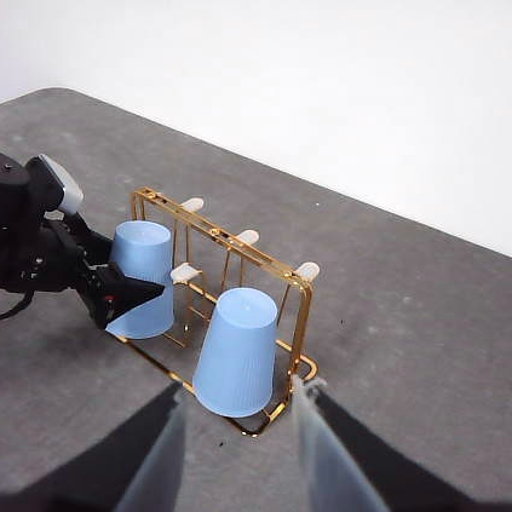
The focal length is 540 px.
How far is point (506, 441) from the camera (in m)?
0.582
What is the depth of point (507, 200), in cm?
79.0
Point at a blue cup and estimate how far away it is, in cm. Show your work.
Position in the image: (234, 372)
Edges: (230, 416), (240, 289)
Span in pixels = sqrt((240 - 230)**2 + (416 - 289)**2) = 127 px
Actual span ~ 12.4 cm
Depth = focal length * actual span / span in pixels = 540 * 12.4 / 127 = 52.7 cm
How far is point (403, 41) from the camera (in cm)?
74.2
